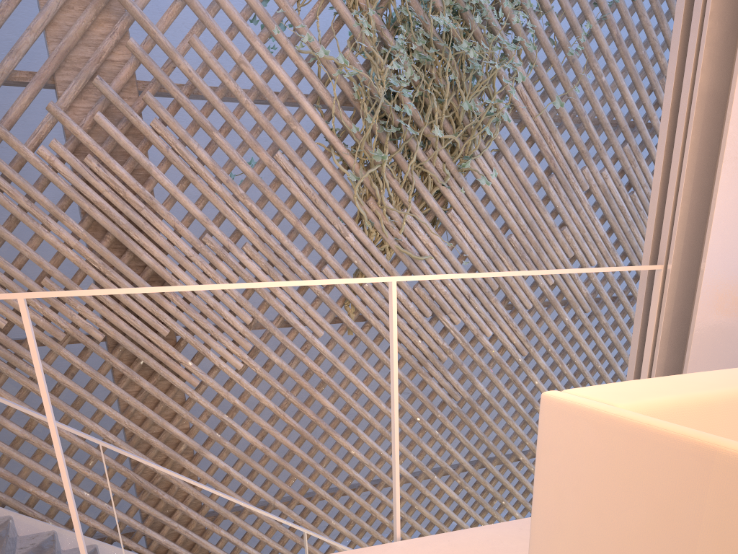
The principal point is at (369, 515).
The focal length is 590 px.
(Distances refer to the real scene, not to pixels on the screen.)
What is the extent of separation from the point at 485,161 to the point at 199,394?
1533 millimetres

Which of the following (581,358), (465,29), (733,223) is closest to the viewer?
(733,223)

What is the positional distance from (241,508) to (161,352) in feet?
2.52

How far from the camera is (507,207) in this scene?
259cm

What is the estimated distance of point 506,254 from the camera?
105 inches

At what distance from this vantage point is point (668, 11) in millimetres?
2677

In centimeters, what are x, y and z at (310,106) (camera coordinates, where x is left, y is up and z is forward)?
(21, 146, 212)

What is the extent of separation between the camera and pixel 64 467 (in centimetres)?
93

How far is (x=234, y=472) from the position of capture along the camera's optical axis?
246 centimetres

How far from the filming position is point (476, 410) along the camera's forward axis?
2884mm

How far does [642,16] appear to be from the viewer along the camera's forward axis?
256 cm

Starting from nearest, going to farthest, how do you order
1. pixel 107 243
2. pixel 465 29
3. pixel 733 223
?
pixel 733 223 < pixel 107 243 < pixel 465 29

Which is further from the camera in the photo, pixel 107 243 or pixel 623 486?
pixel 107 243

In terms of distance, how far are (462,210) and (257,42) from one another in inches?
38.1

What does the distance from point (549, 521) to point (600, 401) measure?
6.7 inches

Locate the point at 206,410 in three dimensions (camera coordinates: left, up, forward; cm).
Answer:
(65, 42, 239)

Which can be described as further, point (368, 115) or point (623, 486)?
point (368, 115)

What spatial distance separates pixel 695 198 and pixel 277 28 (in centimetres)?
160

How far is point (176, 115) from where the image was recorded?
3191 millimetres

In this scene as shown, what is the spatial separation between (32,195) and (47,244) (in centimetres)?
157

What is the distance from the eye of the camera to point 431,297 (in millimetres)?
2640

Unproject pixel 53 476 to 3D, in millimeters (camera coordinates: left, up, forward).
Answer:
(1152, 143, 2166)

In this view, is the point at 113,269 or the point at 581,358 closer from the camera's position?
the point at 113,269
